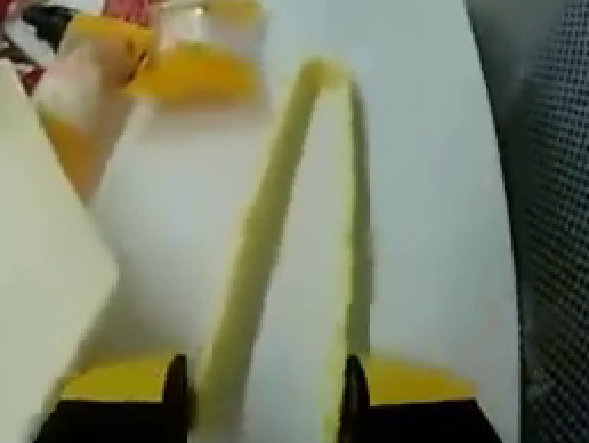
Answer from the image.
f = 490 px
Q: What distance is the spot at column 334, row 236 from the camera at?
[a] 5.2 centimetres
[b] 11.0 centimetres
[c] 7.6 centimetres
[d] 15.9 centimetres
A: d
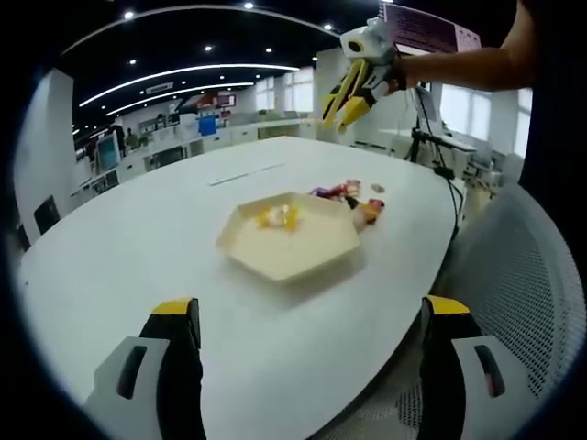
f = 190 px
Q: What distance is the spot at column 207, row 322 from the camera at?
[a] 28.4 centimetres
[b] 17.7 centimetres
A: b
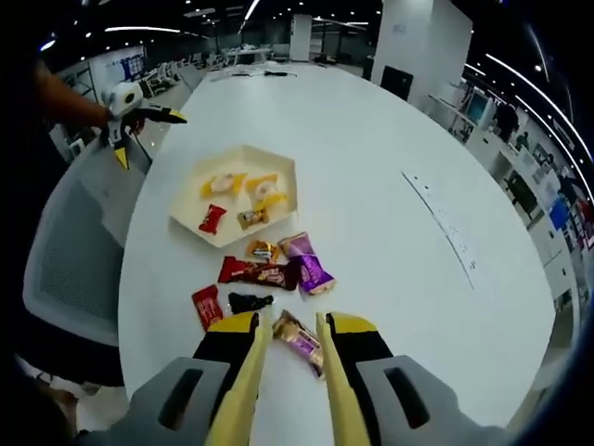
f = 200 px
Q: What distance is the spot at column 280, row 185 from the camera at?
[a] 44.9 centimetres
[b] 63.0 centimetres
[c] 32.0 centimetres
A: c
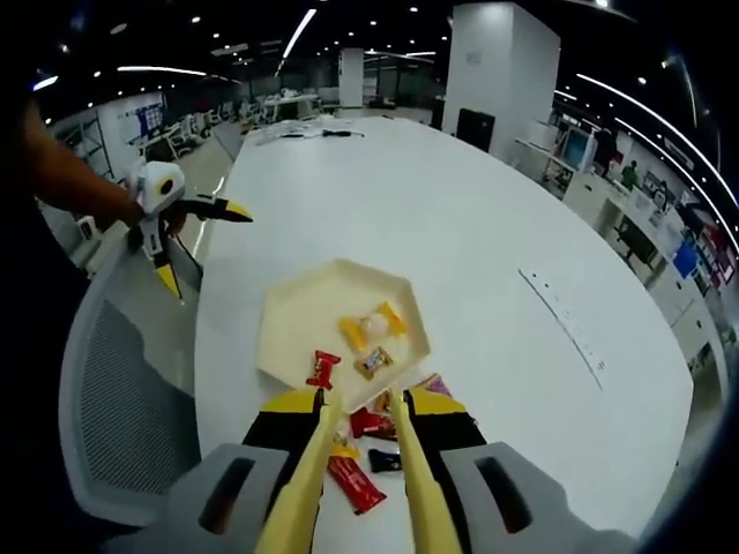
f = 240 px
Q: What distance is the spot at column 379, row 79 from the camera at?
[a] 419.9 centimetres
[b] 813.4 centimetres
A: a
